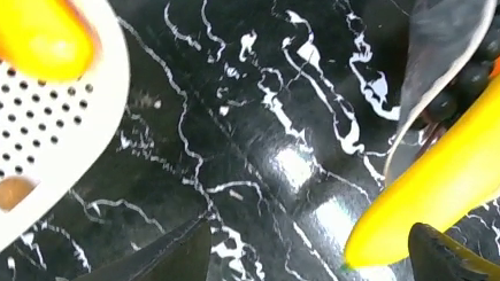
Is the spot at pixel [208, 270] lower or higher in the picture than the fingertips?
lower
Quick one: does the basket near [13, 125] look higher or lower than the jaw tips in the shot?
higher
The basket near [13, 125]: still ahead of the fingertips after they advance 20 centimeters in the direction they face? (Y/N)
N
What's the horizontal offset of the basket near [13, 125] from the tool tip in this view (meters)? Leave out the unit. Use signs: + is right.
-0.212
